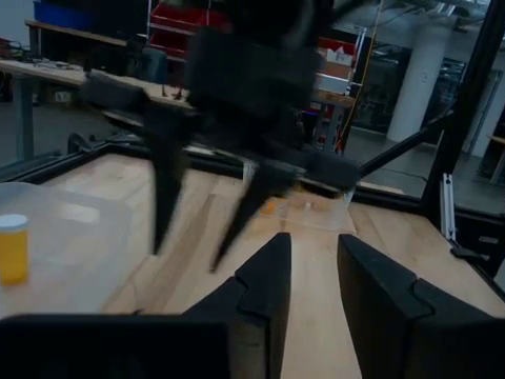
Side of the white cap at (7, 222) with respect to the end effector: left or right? left
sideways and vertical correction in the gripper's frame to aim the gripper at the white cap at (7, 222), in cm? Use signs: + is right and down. -26.5, 7.5
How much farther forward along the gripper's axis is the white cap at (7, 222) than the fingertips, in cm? 18.1
